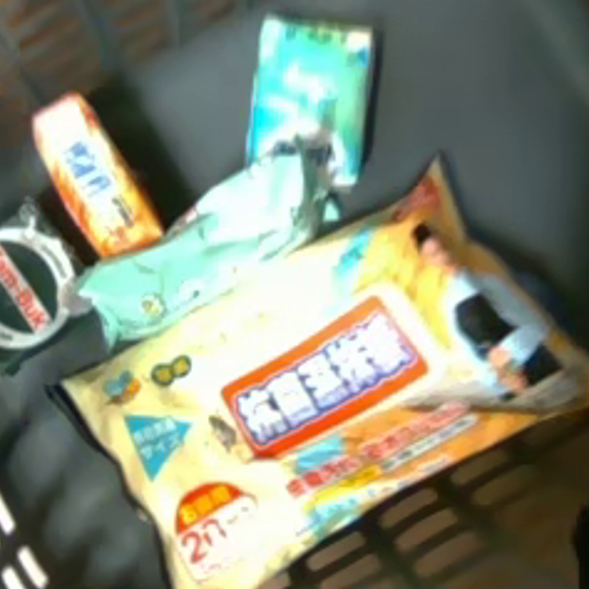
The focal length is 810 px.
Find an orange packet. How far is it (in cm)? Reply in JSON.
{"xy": [110, 207], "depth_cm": 34.7}
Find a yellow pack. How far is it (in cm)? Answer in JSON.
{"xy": [374, 361], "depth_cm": 34.7}
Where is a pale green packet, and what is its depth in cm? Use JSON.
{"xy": [254, 219], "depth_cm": 34.8}
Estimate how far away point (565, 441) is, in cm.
32.7
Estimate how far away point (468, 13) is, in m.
0.41
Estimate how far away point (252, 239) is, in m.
0.35
